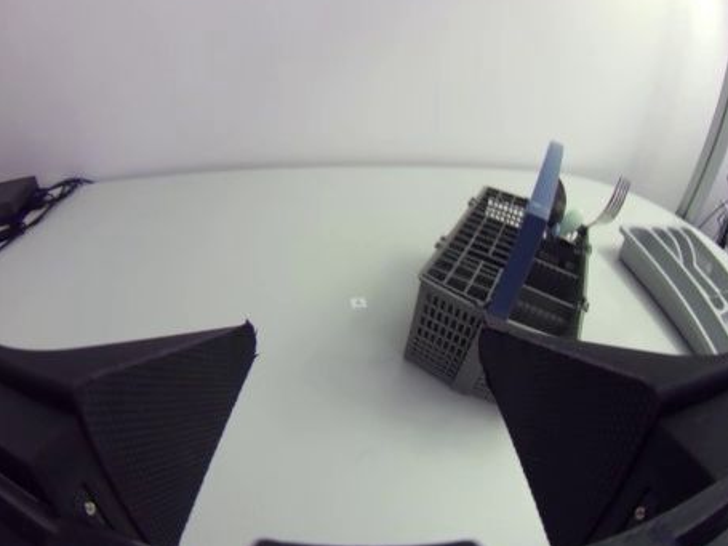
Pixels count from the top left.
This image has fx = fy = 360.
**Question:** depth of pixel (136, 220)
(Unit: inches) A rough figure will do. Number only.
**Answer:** 21

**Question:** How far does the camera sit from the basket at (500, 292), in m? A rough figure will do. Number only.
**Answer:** 0.26

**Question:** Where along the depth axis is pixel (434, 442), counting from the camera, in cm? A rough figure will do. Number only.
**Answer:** 31

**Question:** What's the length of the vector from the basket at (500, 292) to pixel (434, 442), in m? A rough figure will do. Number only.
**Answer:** 0.16

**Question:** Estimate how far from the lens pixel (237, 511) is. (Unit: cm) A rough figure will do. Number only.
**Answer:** 24

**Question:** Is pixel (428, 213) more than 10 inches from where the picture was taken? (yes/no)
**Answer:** yes

